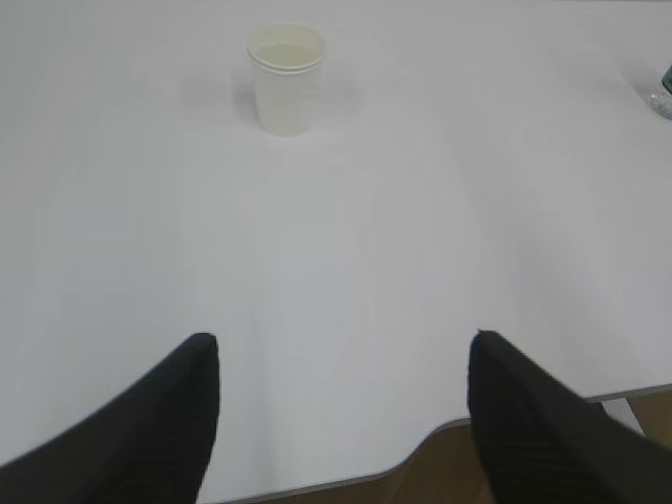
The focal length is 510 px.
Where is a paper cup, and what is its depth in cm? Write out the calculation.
Location: (286, 79)
Endpoints: (286, 24), (286, 135)
Size in the image = 135 - 24 = 111 px
Actual size ~ 10.7 cm
Distance = focal length * actual size / size in the image = 510 * 10.7 / 111 = 49.2 cm
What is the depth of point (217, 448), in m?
0.33
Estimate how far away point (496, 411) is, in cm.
10.0
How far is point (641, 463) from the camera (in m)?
0.07
